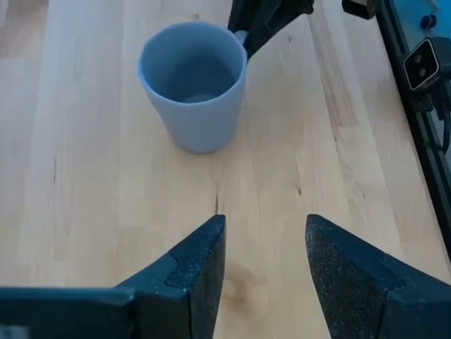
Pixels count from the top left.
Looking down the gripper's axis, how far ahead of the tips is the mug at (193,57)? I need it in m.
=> Close to 0.211 meters.
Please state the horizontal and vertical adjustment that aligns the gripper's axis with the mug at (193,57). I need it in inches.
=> Move 2.1 inches to the left and 2.3 inches up.
